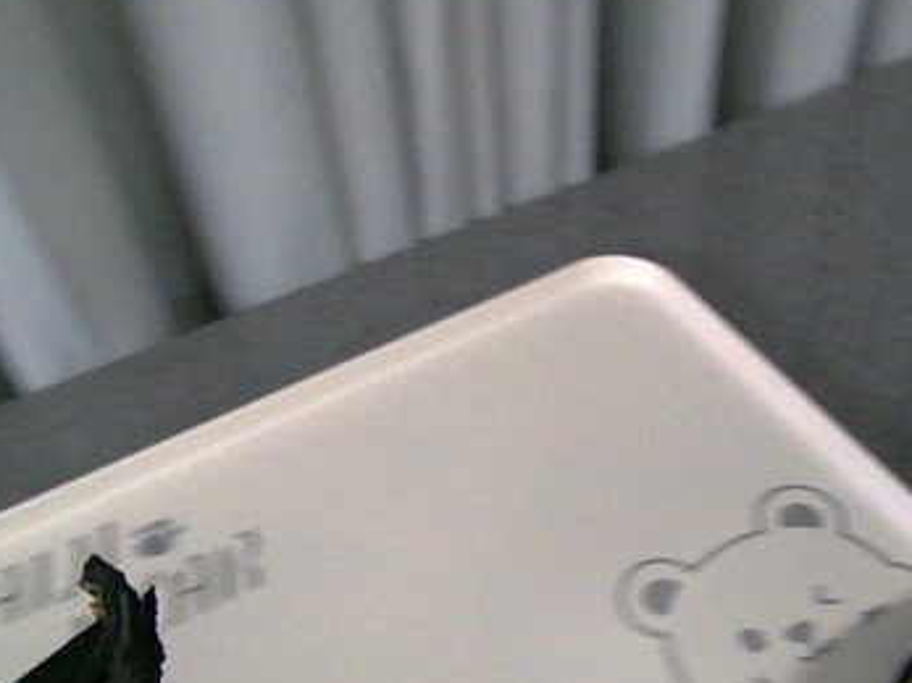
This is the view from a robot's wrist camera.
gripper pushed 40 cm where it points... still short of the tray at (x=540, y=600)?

no

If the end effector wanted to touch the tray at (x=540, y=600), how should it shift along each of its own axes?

right: 1.1 cm, down: 19.8 cm, forward: 24.5 cm

